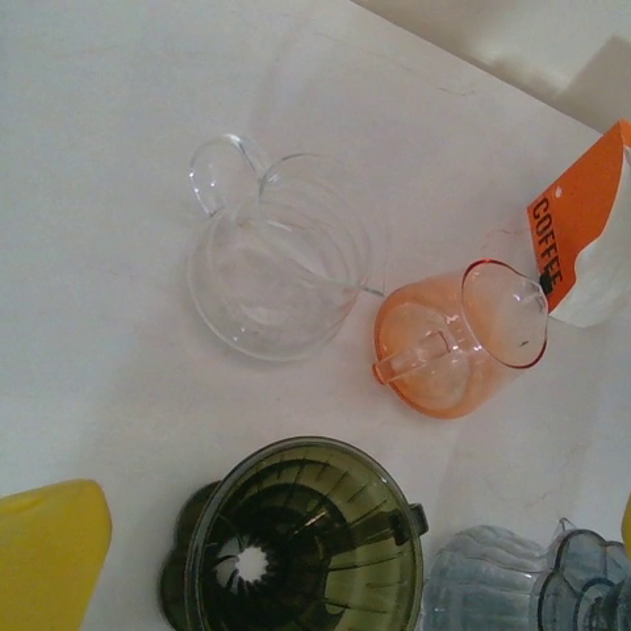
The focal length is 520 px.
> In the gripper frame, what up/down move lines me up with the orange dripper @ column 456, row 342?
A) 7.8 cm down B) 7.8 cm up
A
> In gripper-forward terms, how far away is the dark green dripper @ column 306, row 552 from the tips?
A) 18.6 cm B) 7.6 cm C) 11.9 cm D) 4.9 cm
C
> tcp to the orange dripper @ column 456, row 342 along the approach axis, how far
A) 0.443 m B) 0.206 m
B
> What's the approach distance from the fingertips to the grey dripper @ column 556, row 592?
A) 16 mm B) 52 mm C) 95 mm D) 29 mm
C
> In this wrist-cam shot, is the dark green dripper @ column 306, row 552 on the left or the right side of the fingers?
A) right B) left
B
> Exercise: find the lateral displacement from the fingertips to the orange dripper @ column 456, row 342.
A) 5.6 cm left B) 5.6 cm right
B
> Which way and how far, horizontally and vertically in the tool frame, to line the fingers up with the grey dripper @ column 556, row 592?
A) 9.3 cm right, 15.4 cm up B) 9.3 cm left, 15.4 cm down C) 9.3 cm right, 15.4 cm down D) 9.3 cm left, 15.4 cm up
C
